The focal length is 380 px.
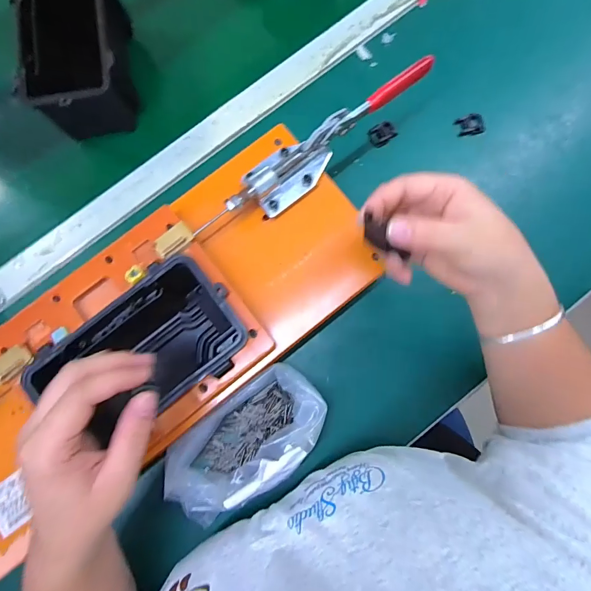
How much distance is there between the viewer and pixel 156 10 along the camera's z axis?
48.8 cm

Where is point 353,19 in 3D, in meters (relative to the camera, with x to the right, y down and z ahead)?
(0.074, -0.354, 0.482)

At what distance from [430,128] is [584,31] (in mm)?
242

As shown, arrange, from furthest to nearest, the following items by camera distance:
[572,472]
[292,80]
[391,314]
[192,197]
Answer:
[292,80] > [391,314] > [192,197] > [572,472]

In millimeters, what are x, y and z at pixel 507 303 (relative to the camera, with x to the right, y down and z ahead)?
(166, 6, 293)

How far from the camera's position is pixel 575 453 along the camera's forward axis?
0.892ft

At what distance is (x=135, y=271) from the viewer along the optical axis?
31.5 centimetres

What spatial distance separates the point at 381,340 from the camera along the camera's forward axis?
1.390 ft

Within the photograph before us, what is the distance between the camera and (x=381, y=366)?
421 millimetres

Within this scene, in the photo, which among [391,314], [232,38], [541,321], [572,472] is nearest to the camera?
[572,472]

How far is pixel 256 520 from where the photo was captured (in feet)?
1.042

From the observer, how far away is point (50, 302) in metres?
0.324

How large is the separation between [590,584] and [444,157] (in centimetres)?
41.1

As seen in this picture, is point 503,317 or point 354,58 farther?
point 354,58

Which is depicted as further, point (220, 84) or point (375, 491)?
point (220, 84)

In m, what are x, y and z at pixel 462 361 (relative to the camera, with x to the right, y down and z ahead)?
(0.181, 0.071, 0.406)

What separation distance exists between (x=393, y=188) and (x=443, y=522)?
23.1cm

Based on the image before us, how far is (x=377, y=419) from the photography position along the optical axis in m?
0.411

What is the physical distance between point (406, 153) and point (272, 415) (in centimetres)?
34.3

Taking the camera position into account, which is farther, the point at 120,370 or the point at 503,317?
the point at 503,317

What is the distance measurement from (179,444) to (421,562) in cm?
23.9

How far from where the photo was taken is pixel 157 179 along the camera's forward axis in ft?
1.481

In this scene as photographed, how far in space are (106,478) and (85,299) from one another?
0.538 feet
